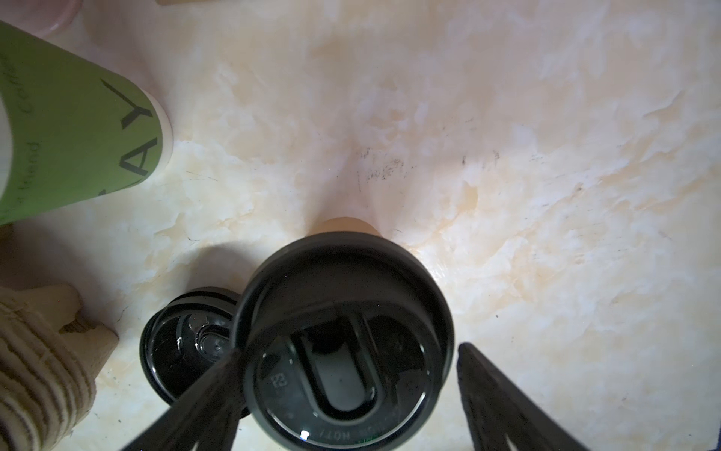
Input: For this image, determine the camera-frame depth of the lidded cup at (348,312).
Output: 8.2 cm
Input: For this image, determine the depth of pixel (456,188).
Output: 18.2 cm
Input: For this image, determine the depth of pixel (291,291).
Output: 8.9 cm
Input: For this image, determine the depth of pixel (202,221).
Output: 18.6 cm
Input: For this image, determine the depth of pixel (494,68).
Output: 16.5 cm
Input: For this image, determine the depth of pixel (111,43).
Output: 16.2 cm
